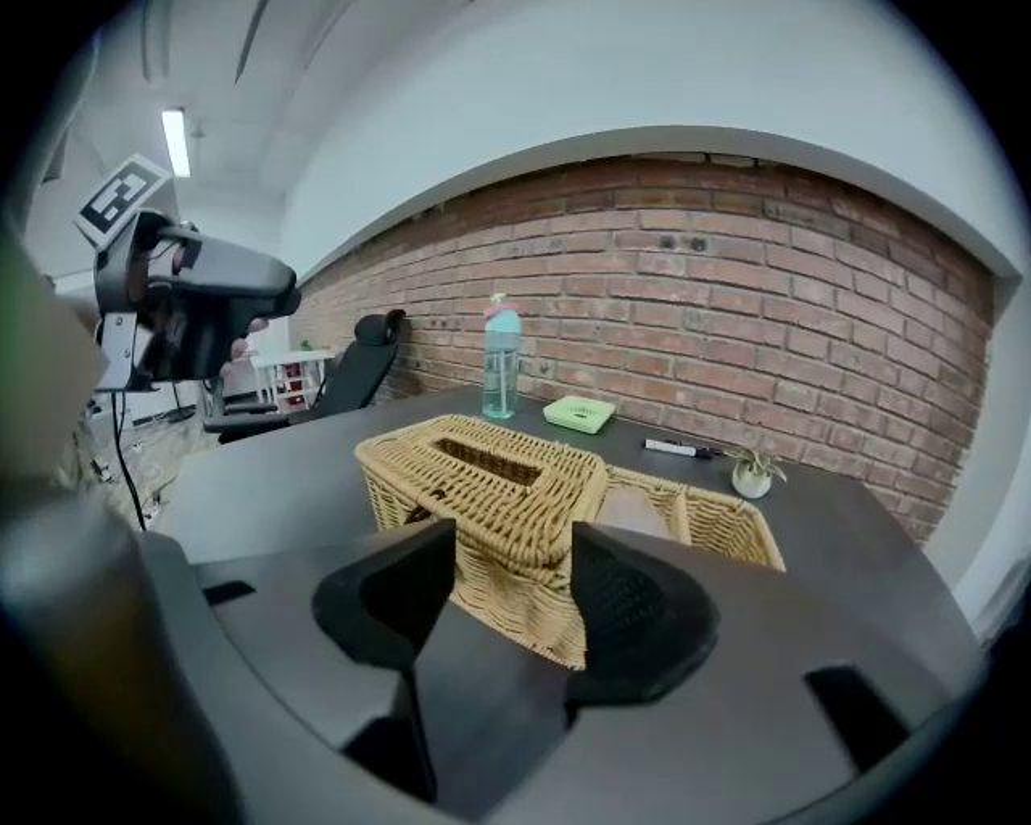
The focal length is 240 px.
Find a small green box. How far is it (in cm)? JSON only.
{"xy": [577, 413], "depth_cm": 52.4}
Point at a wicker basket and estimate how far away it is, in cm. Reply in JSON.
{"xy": [513, 490], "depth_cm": 15.7}
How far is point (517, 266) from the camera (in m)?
0.674
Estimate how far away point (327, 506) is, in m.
0.239
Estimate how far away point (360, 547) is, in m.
0.060
